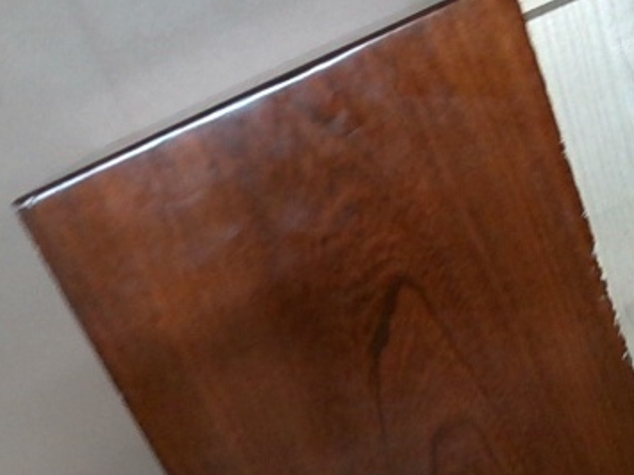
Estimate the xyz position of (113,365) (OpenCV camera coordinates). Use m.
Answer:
(-0.106, 0.066, 0.349)

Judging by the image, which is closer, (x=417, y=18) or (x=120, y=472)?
(x=417, y=18)

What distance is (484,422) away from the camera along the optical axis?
38.0cm

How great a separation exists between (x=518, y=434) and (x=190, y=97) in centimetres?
32.9

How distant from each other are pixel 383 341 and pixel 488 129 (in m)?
0.118

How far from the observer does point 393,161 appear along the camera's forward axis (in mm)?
340

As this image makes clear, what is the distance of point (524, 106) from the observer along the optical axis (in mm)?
341

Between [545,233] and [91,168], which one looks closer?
[91,168]

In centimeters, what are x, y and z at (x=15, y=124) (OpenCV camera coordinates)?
(-22.9, -8.6, 51.3)

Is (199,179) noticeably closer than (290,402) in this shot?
Yes

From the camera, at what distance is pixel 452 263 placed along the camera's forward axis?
0.356 m

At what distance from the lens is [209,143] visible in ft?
1.078

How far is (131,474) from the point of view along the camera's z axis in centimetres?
59.2

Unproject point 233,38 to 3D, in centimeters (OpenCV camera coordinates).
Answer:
(-6.3, -14.7, 51.7)

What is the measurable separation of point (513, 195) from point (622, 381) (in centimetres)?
12.4

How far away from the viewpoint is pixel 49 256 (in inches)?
13.07

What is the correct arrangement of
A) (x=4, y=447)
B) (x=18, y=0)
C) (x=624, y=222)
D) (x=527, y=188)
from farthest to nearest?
(x=4, y=447) → (x=18, y=0) → (x=624, y=222) → (x=527, y=188)

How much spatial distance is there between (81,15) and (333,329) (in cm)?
31.1

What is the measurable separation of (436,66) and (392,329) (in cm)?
13.2

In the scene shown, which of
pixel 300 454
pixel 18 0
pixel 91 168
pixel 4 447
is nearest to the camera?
pixel 91 168

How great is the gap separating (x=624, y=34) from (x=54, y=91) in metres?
0.387

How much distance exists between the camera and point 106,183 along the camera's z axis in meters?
0.327

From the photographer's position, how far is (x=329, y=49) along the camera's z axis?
20.69 inches
